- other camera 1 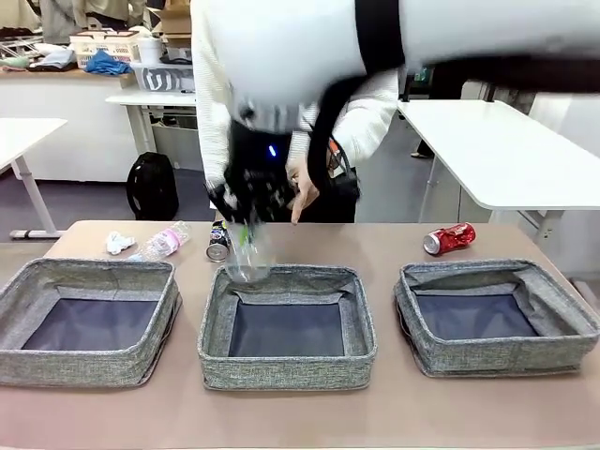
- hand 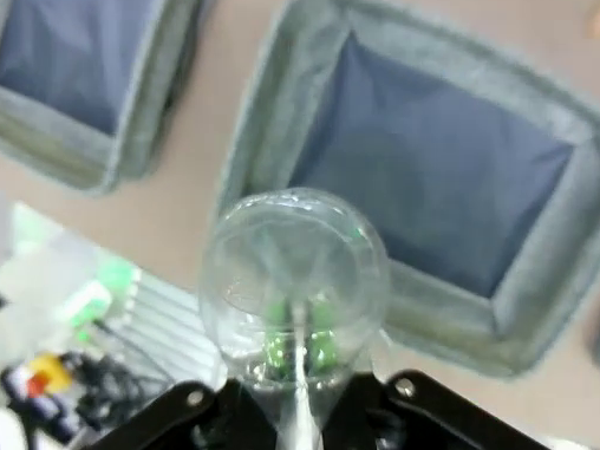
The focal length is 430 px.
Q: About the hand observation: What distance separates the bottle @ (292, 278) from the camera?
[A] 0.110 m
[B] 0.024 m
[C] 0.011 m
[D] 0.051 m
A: A
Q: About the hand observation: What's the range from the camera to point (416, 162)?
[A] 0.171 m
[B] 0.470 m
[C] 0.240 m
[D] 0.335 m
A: D
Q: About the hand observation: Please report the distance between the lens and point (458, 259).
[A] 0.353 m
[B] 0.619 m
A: A
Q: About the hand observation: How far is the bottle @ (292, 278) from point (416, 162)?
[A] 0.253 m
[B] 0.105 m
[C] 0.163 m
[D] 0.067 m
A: A
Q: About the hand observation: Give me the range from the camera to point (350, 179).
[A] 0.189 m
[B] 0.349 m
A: B
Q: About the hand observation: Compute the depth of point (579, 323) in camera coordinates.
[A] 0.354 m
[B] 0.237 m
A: A
